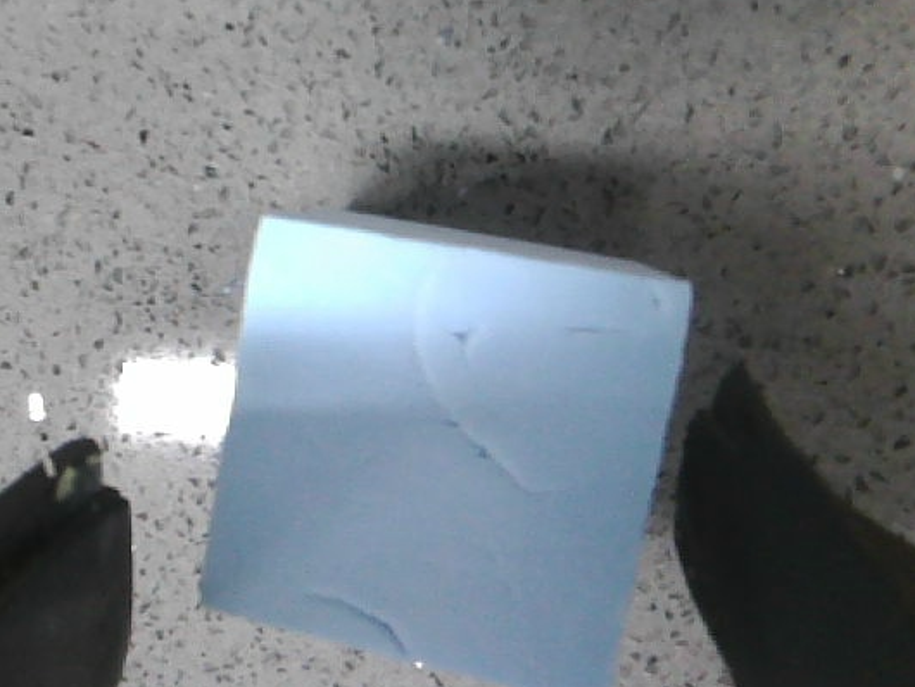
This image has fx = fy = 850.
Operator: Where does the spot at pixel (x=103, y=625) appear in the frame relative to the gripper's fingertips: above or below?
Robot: below
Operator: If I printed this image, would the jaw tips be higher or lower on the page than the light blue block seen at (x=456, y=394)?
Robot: lower
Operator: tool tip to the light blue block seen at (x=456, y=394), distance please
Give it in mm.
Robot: roughly 16mm
